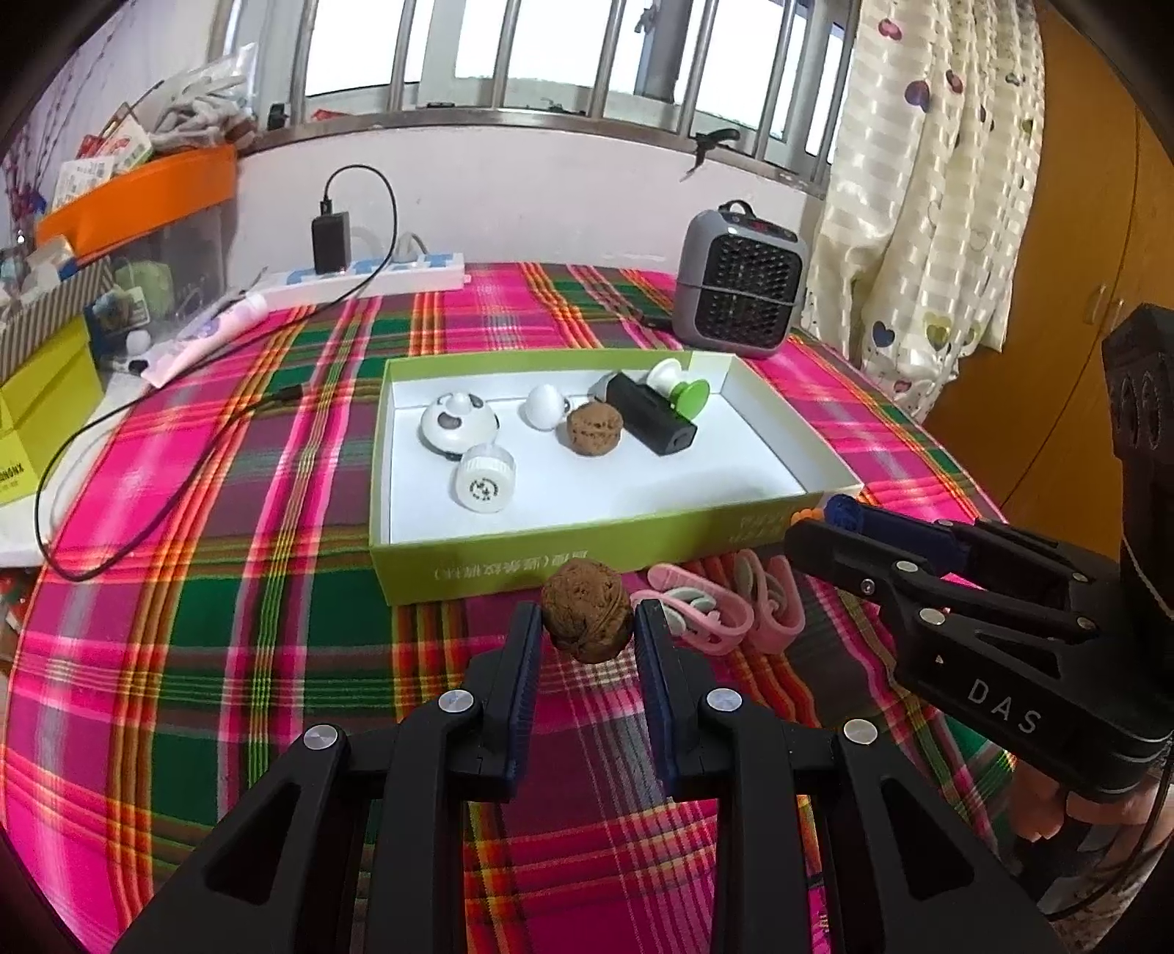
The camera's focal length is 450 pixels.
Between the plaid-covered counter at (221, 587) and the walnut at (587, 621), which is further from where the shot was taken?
The farther one is the plaid-covered counter.

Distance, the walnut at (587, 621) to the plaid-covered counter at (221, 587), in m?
That's roughly 0.172 metres.

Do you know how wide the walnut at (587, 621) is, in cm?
2.3 centimetres wide.

